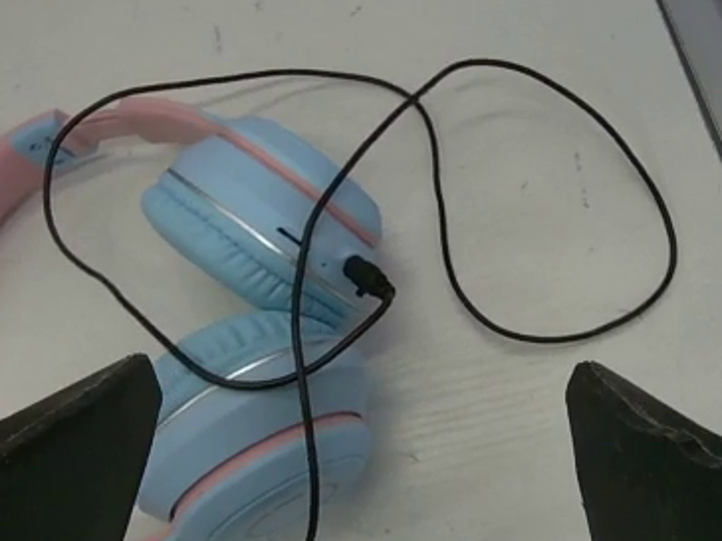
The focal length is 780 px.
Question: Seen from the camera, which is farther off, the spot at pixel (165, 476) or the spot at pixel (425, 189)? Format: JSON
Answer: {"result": "spot at pixel (425, 189)"}

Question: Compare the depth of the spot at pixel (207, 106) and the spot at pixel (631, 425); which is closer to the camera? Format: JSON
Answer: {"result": "spot at pixel (631, 425)"}

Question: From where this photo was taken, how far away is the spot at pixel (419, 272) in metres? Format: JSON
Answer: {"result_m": 0.306}

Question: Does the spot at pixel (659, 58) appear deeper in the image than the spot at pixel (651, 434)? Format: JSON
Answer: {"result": true}

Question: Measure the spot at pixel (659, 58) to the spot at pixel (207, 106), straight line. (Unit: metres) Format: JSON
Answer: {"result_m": 0.193}

